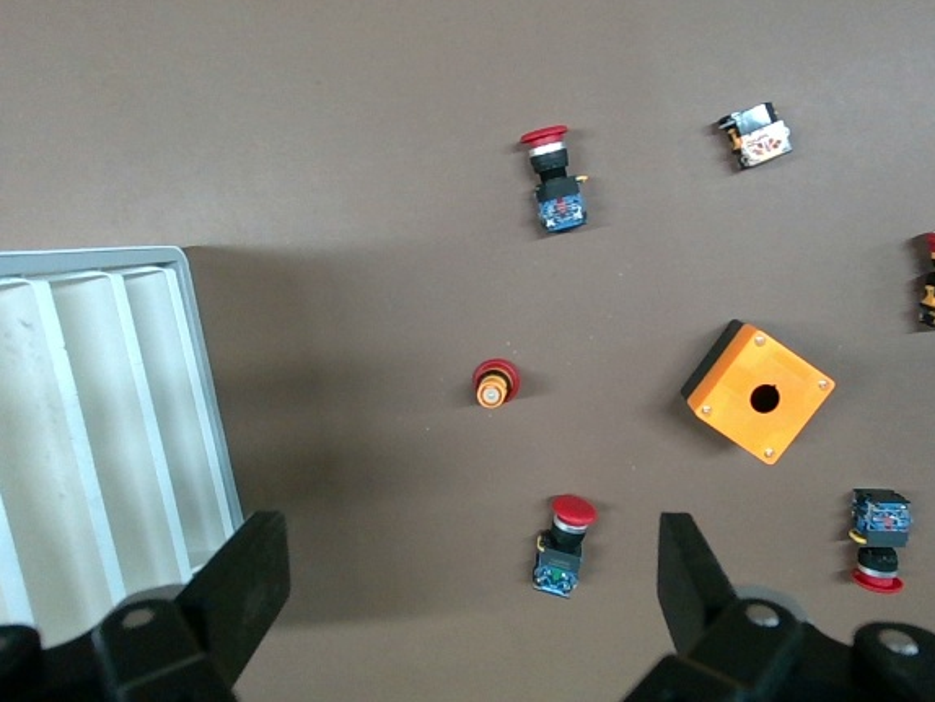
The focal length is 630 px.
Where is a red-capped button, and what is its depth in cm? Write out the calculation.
Pixel: (574, 510)
Edges: (554, 511), (595, 511)
Span in the image = 595 - 554 = 41 px
Actual span ~ 3.5 cm
Distance = focal length * actual span / span in the image = 630 * 3.5 / 41 = 53.8 cm
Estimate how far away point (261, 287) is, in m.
0.53
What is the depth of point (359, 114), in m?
0.51
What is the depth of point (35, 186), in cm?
52.6
